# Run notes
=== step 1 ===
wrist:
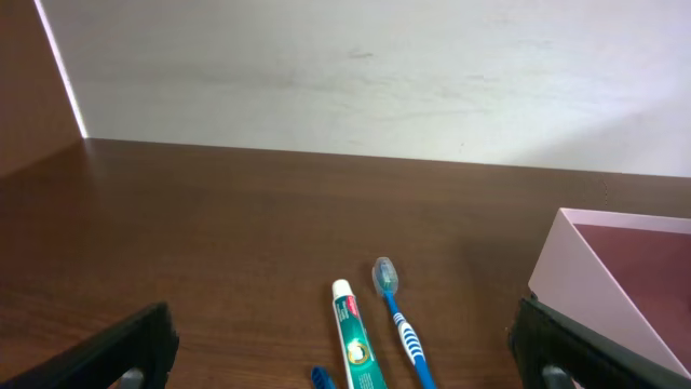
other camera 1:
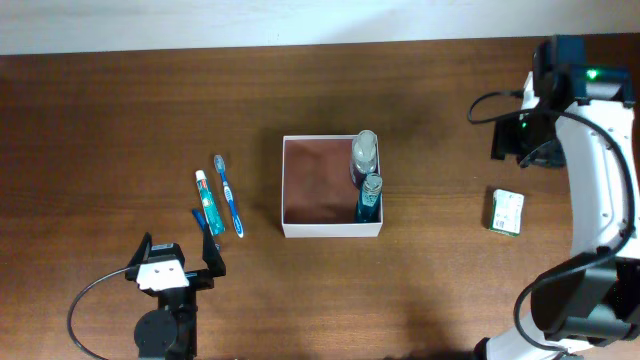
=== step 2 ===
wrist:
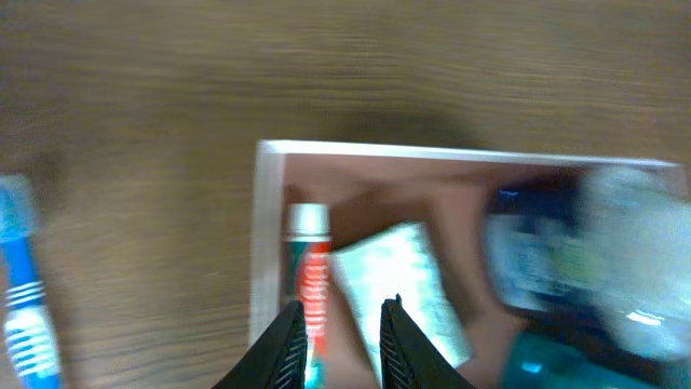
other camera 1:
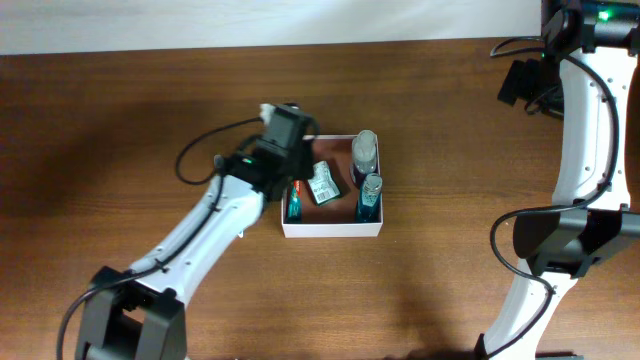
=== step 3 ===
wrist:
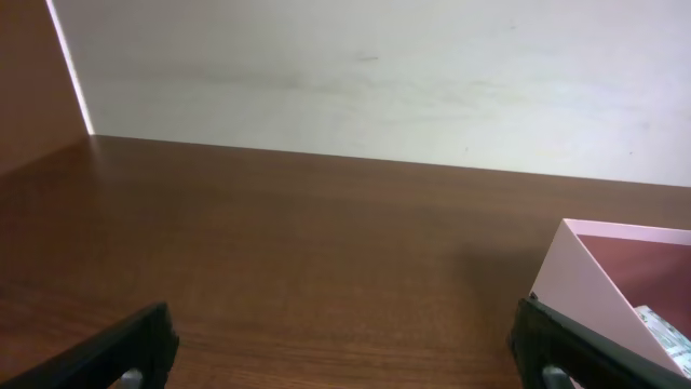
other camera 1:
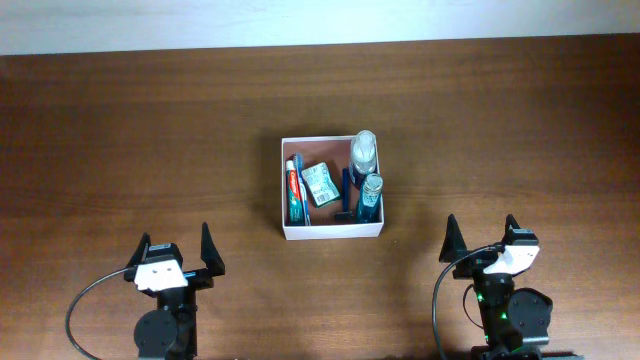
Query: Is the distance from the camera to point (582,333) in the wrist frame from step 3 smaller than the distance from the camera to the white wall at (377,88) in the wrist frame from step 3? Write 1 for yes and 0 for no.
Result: 1
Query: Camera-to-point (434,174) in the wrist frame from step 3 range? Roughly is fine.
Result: 23 in
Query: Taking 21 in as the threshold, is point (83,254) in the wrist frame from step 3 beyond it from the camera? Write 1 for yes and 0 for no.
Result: 0
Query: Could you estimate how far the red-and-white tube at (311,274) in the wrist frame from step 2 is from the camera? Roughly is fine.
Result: 8 in
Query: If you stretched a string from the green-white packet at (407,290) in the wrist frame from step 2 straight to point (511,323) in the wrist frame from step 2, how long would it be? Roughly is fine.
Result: 4 in
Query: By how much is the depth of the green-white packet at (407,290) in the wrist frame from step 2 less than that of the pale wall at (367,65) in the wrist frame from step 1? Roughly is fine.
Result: 14 in
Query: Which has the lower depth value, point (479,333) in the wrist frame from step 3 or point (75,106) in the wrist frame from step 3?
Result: point (479,333) in the wrist frame from step 3
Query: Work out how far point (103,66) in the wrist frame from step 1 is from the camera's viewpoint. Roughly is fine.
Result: 23 in
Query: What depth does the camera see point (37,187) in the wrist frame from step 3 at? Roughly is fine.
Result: 19 in
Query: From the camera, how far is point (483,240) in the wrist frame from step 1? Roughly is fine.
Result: 17 in
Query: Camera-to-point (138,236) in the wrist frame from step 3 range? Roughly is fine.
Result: 16 in
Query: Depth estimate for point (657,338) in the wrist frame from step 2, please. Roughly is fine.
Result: 6 in
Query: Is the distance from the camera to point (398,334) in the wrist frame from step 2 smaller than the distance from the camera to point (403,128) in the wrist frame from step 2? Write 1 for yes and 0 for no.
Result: 1
